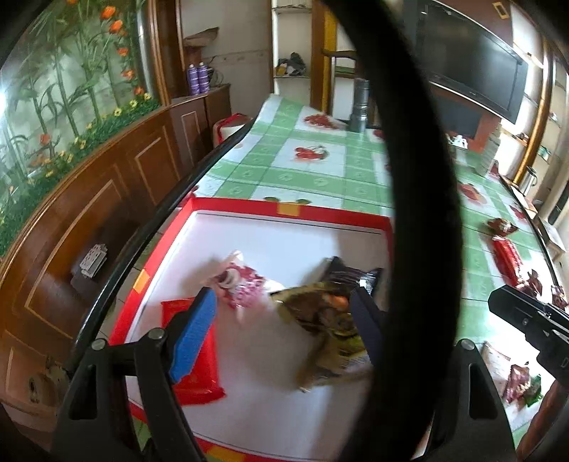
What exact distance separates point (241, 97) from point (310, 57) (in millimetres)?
614

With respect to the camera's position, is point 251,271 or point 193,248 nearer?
point 251,271

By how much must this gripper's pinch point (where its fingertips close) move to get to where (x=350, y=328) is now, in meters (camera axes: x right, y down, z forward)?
(0.047, 0.030, 0.005)

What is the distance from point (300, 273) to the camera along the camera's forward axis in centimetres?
22.3

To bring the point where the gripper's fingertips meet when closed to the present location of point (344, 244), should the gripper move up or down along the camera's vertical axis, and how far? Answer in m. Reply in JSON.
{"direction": "up", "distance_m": 0.023}

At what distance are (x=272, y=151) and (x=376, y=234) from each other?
277 millimetres

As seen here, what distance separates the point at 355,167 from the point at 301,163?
10.3cm

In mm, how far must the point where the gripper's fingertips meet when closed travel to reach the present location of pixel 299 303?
38

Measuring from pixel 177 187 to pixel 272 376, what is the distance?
0.317m

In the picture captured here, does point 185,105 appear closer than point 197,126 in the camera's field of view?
Yes

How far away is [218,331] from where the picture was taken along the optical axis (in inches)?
7.08

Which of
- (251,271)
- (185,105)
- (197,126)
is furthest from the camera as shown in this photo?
(197,126)

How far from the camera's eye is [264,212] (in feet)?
0.888

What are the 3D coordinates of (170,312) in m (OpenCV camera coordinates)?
(-0.104, 0.072, 0.175)

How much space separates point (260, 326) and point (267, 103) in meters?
0.541

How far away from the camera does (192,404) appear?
0.130 m

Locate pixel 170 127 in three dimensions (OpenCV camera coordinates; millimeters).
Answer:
(-664, -639, 1065)

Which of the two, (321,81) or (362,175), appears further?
(321,81)

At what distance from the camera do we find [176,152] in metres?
1.197

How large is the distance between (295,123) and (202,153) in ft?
3.430

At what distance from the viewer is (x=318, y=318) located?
0.493 ft

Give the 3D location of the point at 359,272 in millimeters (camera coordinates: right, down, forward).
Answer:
(76, 37, 203)

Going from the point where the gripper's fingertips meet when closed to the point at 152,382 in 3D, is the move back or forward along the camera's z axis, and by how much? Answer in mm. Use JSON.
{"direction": "back", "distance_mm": 84}

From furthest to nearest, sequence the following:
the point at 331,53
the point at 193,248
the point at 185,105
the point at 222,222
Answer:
1. the point at 185,105
2. the point at 331,53
3. the point at 222,222
4. the point at 193,248

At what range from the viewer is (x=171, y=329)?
0.075 meters

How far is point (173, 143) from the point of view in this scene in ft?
3.717

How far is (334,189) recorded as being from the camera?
33.2 cm
